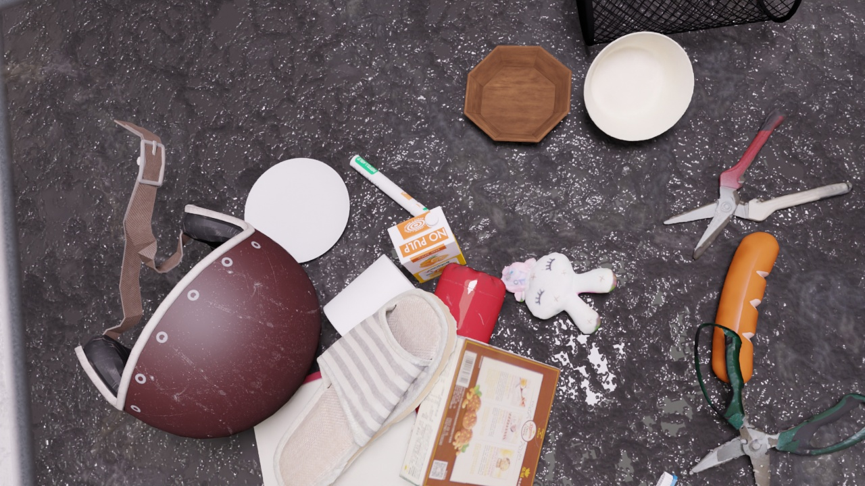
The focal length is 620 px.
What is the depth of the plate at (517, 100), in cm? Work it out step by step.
Opposite edges: (465, 94), (570, 94)
Actual size across the view: about 12.7 cm
Size in the image = 570 - 465 = 105 px
Depth = focal length * actual size / size in the image = 620 * 12.7 / 105 = 75.0 cm
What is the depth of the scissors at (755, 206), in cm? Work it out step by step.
Opposite edges: (665, 224), (778, 113)
Actual size across the view: about 17.6 cm
Size in the image = sqrt((778 - 665)^2 + (224 - 113)^2) = 158 px
Depth = focal length * actual size / size in the image = 620 * 17.6 / 158 = 69.1 cm
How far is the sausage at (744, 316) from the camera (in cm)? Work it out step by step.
Opposite edges: (758, 232), (725, 382)
Actual size across the view: about 16.1 cm
Size in the image = sqrt((758 - 725)^2 + (382 - 232)^2) = 154 px
Depth = focal length * actual size / size in the image = 620 * 16.1 / 154 = 64.8 cm
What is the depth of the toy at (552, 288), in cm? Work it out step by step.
Opposite edges: (502, 280), (597, 313)
Actual size across the view: about 11.1 cm
Size in the image = sqrt((597 - 502)^2 + (313 - 280)^2) = 101 px
Depth = focal length * actual size / size in the image = 620 * 11.1 / 101 = 68.1 cm
